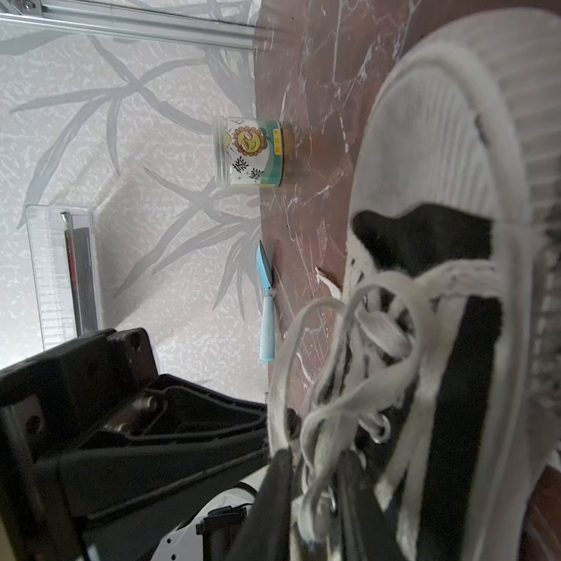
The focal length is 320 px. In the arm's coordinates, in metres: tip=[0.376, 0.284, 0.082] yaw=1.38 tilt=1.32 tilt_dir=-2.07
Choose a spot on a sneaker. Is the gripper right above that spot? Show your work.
Sneaker: at (476, 308)
Spot straight below the gripper: (323, 460)
Offset right in the image: about 0.025 m
Offset up in the image: about 0.048 m
Image right, in the arm's axes = (cos(yaw), sin(yaw)) = (cos(1.38), sin(1.38)) = (0.190, 0.982)
Image up, in the arm's axes = (-sin(yaw), cos(yaw)) = (-0.982, 0.190)
Move = offset right * image right + offset up * image up = 0.025 * (0.190, 0.982) + 0.048 * (-0.982, 0.190) = (-0.042, 0.034) m
Goal = tip + move = (0.376, 0.284) + (-0.042, 0.034) = (0.334, 0.318) m
Length of the move = sqrt((-0.042)^2 + 0.034^2) = 0.054 m
Lined up (within 0.02 m)? 0.054 >= 0.02, so no
